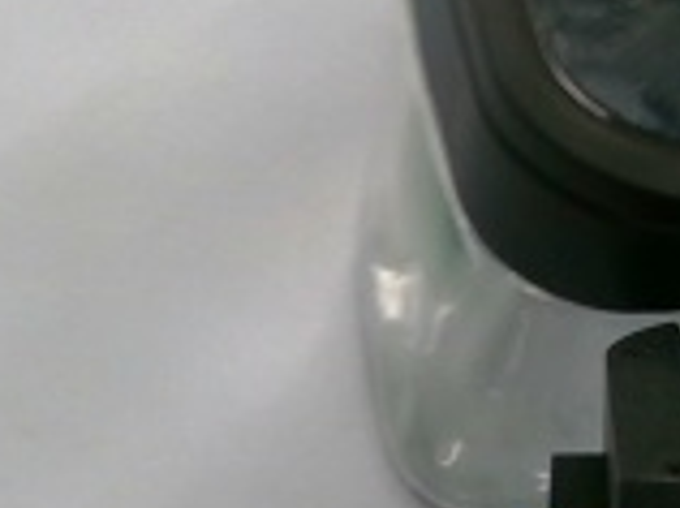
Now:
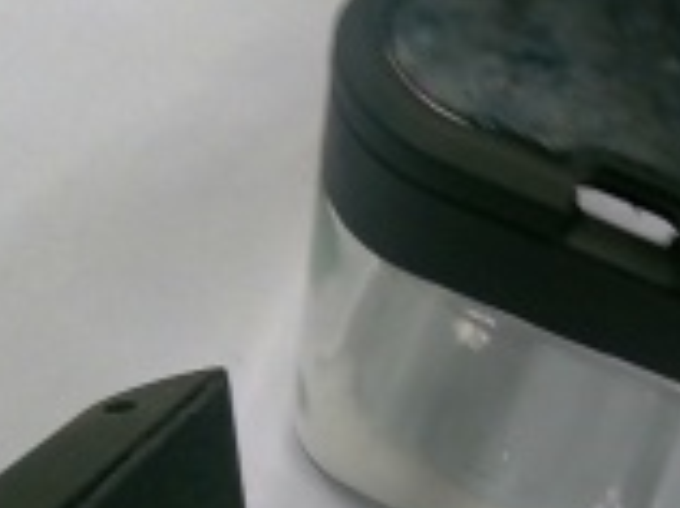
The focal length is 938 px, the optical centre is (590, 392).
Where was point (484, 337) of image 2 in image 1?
moved
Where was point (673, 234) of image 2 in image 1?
moved
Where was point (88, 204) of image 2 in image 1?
[170, 53]
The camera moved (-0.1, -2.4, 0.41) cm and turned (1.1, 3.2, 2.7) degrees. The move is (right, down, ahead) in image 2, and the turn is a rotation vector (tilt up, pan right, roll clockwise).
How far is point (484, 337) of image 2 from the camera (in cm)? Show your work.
Same point in image 1: it moved, so can't triangulate
Depth ≈ 11.7 cm
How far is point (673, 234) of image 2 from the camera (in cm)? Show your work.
Same point in image 1: it moved, so can't triangulate
Depth ≈ 10.3 cm
